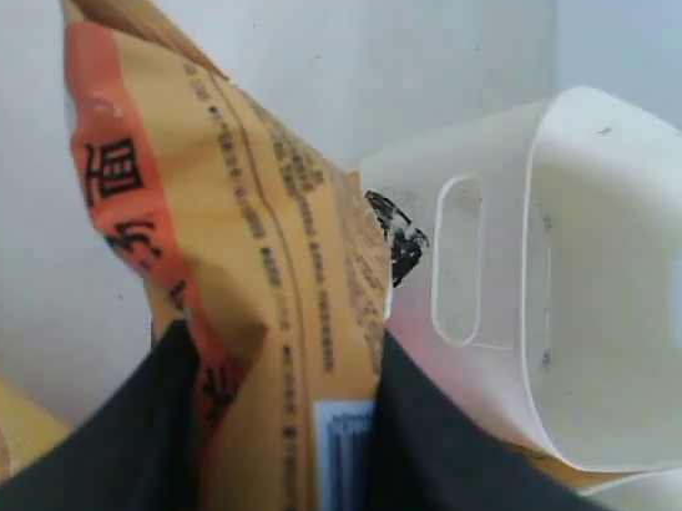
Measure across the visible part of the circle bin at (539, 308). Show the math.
Real size ≈ 16.0 cm
Edges: (521, 107), (521, 443)
Size in pixels = 443 - 107 = 336 px
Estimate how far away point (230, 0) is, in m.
0.368
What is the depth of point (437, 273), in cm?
32.0
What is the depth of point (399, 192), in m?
0.350
